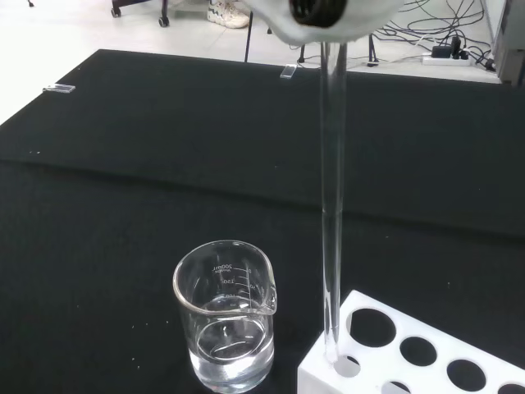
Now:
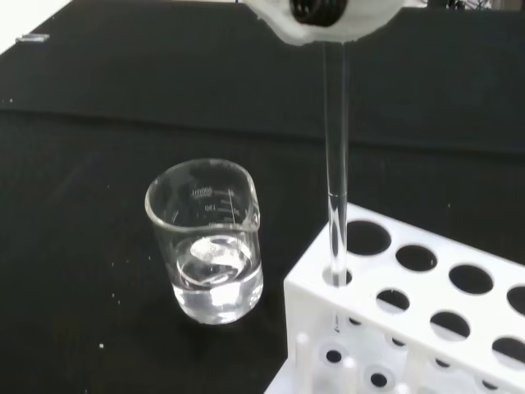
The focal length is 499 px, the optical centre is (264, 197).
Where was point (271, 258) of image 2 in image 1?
[281, 328]
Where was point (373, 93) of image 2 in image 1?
[379, 162]
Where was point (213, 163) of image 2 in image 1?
[236, 245]
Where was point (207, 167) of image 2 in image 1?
[230, 246]
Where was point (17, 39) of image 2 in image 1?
[44, 89]
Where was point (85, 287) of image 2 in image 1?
[107, 348]
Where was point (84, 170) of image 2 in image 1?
[106, 228]
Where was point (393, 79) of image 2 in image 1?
[398, 149]
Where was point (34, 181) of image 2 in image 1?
[59, 237]
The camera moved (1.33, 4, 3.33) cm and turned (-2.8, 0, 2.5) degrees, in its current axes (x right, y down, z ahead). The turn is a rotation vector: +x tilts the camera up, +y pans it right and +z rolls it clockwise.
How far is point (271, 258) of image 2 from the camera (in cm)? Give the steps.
Same point in image 1: (281, 328)
Lens distortion: small
With the camera's turn undone = (281, 328) rotated by (2.8, 0, -2.5) degrees = (286, 301)
Parallax in y = 301 − 258 = 43 px
Pixels from centre = 301 − 197 = 104 px
Depth = (focal length × move down − pixels from centre × move ahead) / parallax = (499 × 4 − 104 × 3.33) / 43 = (1996 − 346.32) / 43 = 1649.68 / 43 = 38.4 cm
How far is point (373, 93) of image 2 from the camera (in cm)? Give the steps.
Same point in image 1: (379, 162)
Lens distortion: small
With the camera's turn undone = (379, 162) rotated by (2.8, 0, -2.5) degrees = (377, 132)
Parallax in y = 132 − 93 = 39 px
Pixels from centre = 132 − 197 = -65 px
Depth = (focal length × move down − pixels from centre × move ahead) / parallax = (499 × 4 − (-65) × 3.33) / 39 = (1996 − (-216.45)) / 39 = 2212.45 / 39 = 56.7 cm
